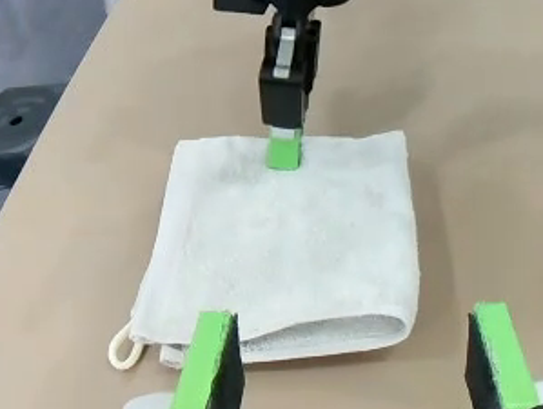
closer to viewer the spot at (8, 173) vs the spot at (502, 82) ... the spot at (502, 82)
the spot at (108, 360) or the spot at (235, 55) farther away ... the spot at (235, 55)
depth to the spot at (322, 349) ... 37.7 centimeters
